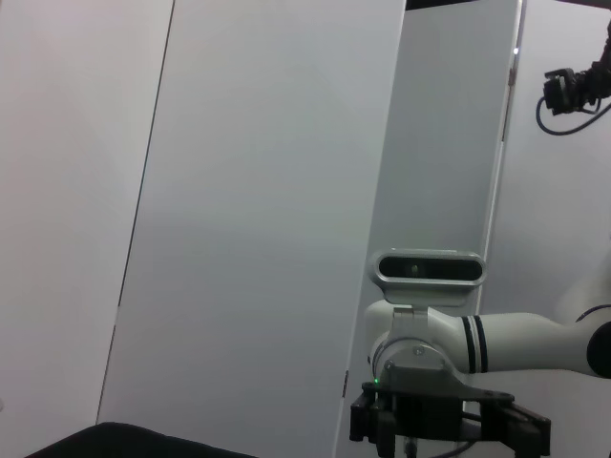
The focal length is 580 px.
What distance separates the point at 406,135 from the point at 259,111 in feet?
1.58

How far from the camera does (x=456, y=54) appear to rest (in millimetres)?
1364

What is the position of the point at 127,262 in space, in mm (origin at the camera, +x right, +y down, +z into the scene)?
(-275, 50, 935)

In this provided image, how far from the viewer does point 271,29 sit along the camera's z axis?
961mm

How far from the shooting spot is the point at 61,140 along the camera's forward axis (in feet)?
2.43

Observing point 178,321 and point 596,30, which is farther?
point 596,30

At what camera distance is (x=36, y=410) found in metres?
0.75

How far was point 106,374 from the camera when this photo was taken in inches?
36.10

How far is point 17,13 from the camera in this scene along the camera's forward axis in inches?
25.03

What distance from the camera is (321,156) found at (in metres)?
0.97

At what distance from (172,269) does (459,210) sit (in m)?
0.66

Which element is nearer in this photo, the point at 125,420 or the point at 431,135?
the point at 125,420

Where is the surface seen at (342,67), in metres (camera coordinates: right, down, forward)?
(0.072, -0.275, 0.974)

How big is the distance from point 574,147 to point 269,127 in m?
0.67

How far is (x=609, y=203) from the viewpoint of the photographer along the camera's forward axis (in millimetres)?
1178

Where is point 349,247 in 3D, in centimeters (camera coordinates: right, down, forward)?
(8.4, 2.7, 96.6)

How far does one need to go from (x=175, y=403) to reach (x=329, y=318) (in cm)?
28.0

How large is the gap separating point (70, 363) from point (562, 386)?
35.96 inches

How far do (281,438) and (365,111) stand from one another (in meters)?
0.55

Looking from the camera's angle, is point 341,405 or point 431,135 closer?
point 341,405

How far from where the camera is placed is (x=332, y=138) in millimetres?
970
